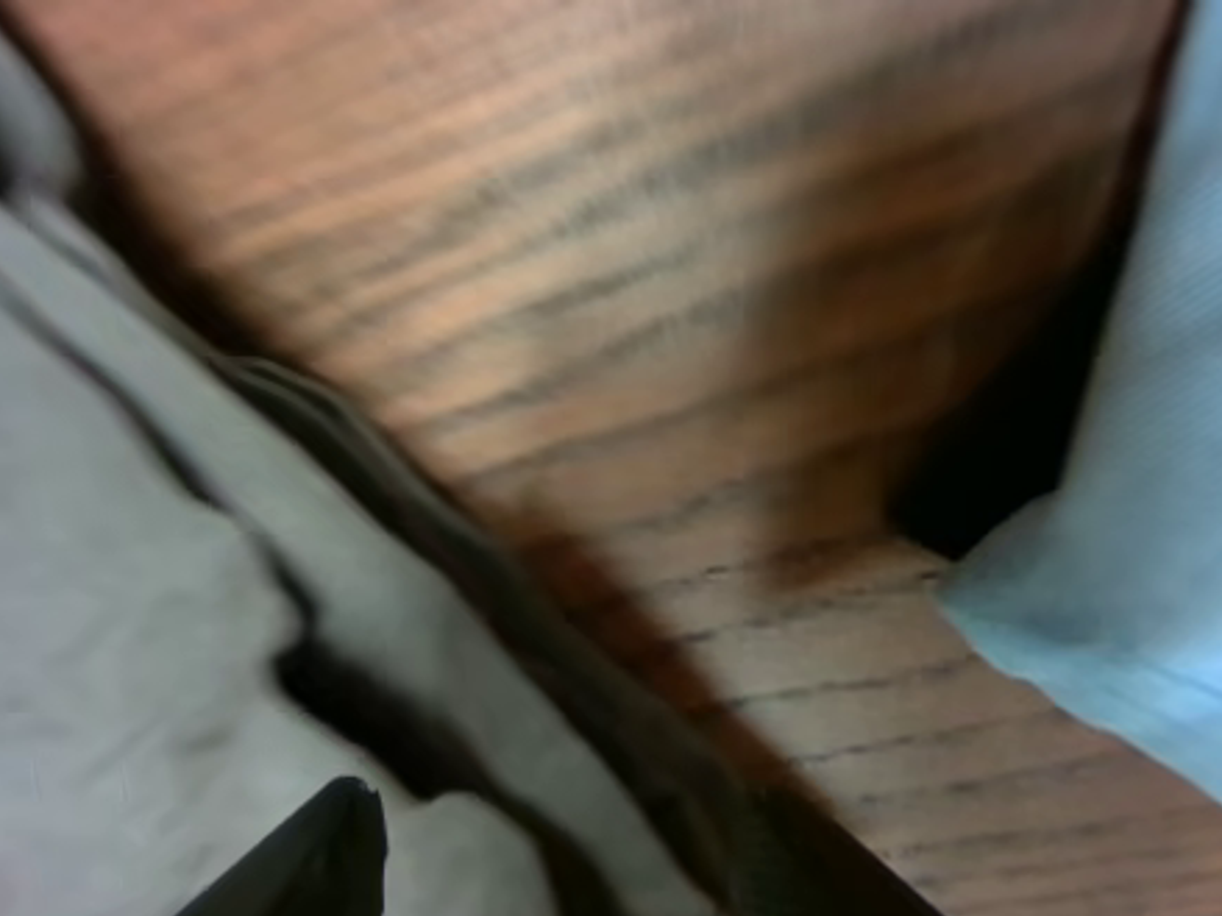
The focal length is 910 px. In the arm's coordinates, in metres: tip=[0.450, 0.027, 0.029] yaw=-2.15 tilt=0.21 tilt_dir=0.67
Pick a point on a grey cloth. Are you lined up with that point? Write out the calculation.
Grey cloth: at (23, 558)
Going straight down, the gripper lands at: (602, 678)
Offset right in the image ≈ -0.088 m
Offset up in the image ≈ 0.010 m
Image right, in the arm's axes = (cos(yaw), sin(yaw)) = (cos(-2.15), sin(-2.15)) = (-0.547, -0.837)
Image up, in the arm's axes = (-sin(yaw), cos(yaw)) = (0.837, -0.547)
Move = offset right × image right + offset up × image up = -0.088 × (-0.547, -0.837) + 0.010 × (0.837, -0.547) = (0.057, 0.068) m
New position = tip + move = (0.450, 0.027) + (0.057, 0.068) = (0.507, 0.095) m
Length of the move = √(0.057² + 0.068²) = 0.089 m
Lined up (within 0.02 m)? 0.089 ≥ 0.02, so no
